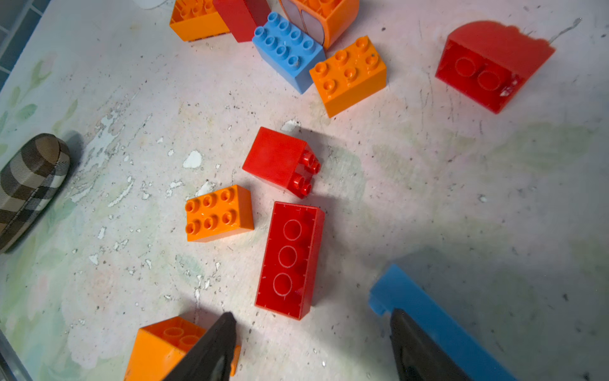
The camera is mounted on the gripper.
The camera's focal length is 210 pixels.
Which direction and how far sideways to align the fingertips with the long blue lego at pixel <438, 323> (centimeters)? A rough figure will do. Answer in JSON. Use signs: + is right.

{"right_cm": 6}

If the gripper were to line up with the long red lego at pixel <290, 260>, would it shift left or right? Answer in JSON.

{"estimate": "left"}

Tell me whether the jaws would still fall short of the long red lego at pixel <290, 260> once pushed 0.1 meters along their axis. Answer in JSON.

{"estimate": false}

